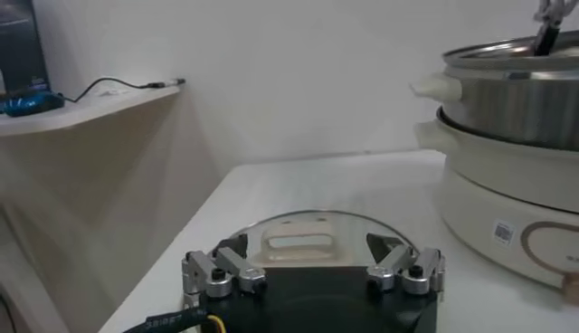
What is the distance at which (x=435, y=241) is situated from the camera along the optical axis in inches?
14.80

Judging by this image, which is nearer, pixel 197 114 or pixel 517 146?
pixel 517 146

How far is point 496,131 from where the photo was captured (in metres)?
0.276

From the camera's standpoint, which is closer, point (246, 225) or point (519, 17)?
point (246, 225)

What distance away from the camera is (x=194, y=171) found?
77.2 cm

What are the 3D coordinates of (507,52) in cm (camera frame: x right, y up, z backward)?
(29.2, 15.7, -39.8)

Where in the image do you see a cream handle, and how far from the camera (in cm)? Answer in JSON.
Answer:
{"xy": [298, 241], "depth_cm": 33.0}

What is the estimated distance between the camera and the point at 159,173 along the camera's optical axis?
786mm

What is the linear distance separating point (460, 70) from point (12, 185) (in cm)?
116.3

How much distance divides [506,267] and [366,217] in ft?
0.572

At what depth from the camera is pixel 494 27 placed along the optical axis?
0.565m

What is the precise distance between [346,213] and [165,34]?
22.12 inches

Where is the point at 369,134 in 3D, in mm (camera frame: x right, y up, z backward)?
(176, 80, -678)

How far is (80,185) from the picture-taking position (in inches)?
32.89

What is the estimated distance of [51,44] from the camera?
71.0 centimetres

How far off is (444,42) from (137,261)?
3.295ft

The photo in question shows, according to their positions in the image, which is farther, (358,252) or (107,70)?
(107,70)

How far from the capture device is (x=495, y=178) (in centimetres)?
28.8
